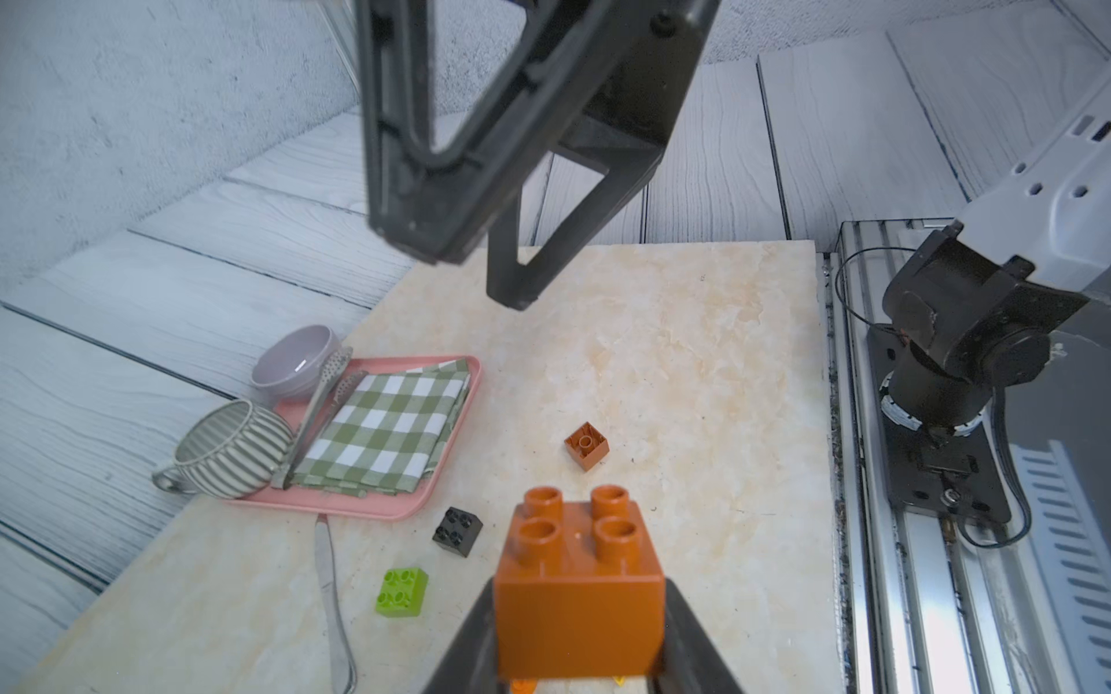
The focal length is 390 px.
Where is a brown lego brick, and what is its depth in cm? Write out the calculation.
Pixel: (580, 574)
Opposite edges: (493, 585), (664, 578)
Size in pixels = sqrt((664 - 493)^2 + (585 - 578)^2) = 171 px
Actual size: about 2.9 cm
Depth = focal length * actual size / size in pixels = 390 * 2.9 / 171 = 6.6 cm
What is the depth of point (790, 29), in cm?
45.1
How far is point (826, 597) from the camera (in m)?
0.274
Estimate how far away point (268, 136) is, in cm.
57.7
